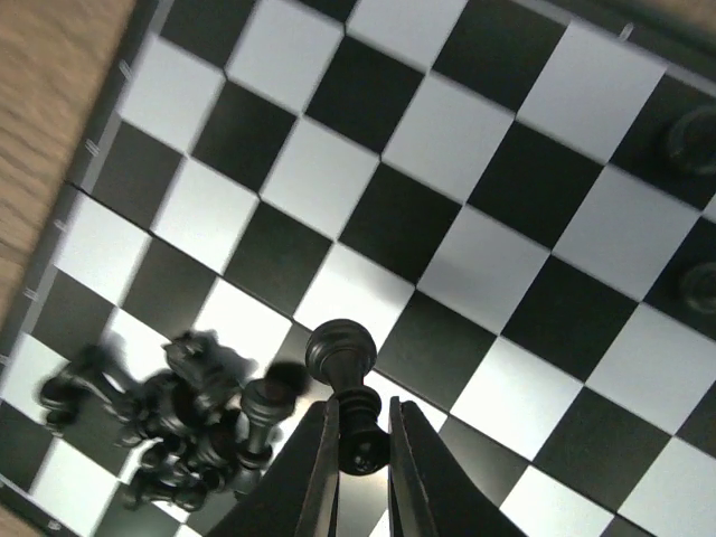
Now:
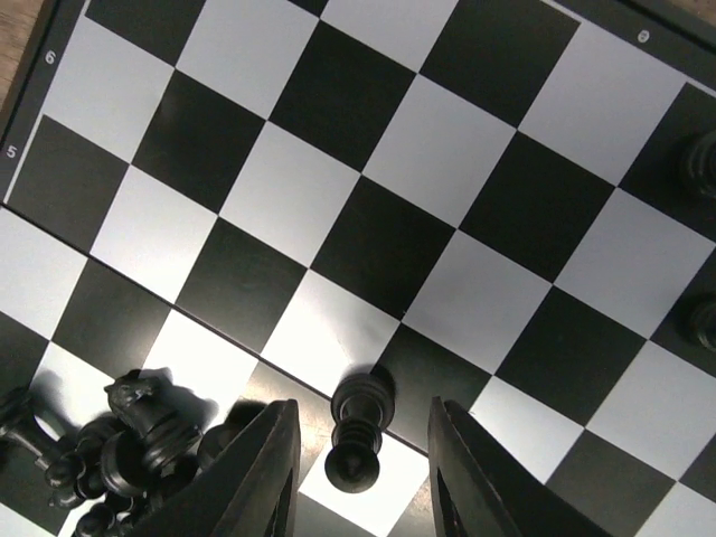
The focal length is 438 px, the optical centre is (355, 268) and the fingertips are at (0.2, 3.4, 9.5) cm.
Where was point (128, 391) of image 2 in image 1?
[182, 348]
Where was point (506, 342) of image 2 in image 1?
[509, 305]
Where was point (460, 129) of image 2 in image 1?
[464, 119]
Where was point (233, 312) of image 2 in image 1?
[270, 281]
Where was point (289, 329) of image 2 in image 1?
[318, 294]
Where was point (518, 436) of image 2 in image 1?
[522, 393]
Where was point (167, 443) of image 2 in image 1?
[213, 391]
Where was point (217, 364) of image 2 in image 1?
[257, 326]
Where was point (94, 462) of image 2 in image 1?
[153, 409]
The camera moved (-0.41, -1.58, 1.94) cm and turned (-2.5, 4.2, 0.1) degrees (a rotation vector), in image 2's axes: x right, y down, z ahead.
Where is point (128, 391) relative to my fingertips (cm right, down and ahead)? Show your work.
In image 1: (182, 348)
Lens distortion: small
Corrected for the turn = (182, 348) rotated by (2.5, -4.2, -0.1) degrees = (145, 331)
Disparity in y = 331 - 391 = -60 px
Pixels from centre = 331 - 268 = 63 px
Depth = (focal length * move down - pixels from centre * move ahead) / disparity = (438 * (-1.58) - 63 * 1.94) / (-60) = (-692.04 - 122.22) / (-60) = -814.26 / (-60) = 13.6 cm
Right of the camera ~ -7.2 cm
Down from the camera ~ 3.9 cm
From the fingertips = (right, down, depth) - fingertips = (-7.2, 3.9, 13.6) - (0.2, 3.4, 9.5) = (-7.4, 0.5, 4.1) cm
Between the fingers? no
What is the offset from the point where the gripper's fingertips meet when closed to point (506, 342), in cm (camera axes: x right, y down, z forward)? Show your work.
In image 1: (509, 305)
Lens distortion: small
Corrected for the turn = (509, 305) rotated by (2.5, -4.2, -0.1) degrees = (473, 285)
Disparity in y = 285 - 342 = -57 px
Pixels from centre = 285 - 268 = 17 px
Depth = (focal length * move down - pixels from centre * move ahead) / disparity = (438 * (-1.58) - 17 * 1.94) / (-57) = (-692.04 - 32.98) / (-57) = -725.02 / (-57) = 12.7 cm
Right of the camera = (x - centre x) * depth / focal length = (506 - 355) * 12.7 / 438 = 4.4 cm
Down from the camera = (y - centre y) * depth / focal length = (342 - 268) * 12.7 / 438 = 2.1 cm
From the fingertips = (right, down, depth) - fingertips = (4.4, 2.1, 12.7) - (0.2, 3.4, 9.5) = (4.2, -1.3, 3.2) cm
Between the fingers? no
